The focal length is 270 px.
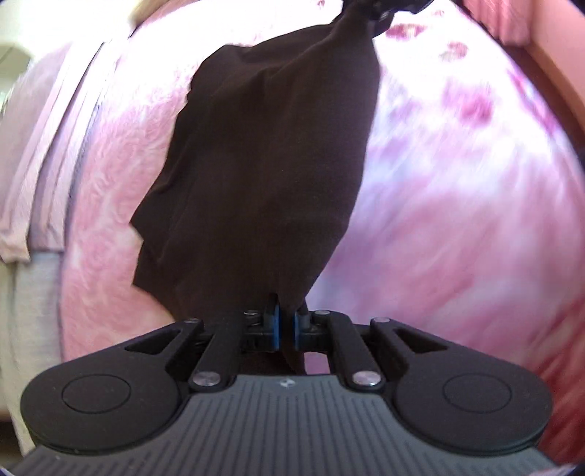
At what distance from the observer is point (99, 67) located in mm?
548

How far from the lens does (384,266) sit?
167mm

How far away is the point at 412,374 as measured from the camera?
57 millimetres

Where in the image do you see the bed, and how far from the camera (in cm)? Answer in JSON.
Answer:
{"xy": [457, 219], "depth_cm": 15.1}

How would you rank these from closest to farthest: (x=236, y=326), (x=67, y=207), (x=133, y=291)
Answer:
(x=236, y=326)
(x=133, y=291)
(x=67, y=207)

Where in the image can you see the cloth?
(263,175)

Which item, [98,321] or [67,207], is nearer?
[98,321]

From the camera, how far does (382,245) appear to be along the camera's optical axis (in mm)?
171

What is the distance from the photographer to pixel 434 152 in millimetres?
166

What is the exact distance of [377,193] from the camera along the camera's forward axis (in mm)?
180

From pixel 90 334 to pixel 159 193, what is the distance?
0.289 meters

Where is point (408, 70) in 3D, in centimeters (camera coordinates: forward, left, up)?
(18.8, -10.3, 14.5)

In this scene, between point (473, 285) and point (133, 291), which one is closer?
point (473, 285)

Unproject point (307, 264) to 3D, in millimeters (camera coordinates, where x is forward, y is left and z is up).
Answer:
(129, -8, -14)

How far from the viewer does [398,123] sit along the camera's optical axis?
183 millimetres

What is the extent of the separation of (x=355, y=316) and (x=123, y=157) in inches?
18.01

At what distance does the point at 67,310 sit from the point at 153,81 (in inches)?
19.83

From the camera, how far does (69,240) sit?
44.8 cm

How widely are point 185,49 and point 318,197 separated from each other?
508 millimetres
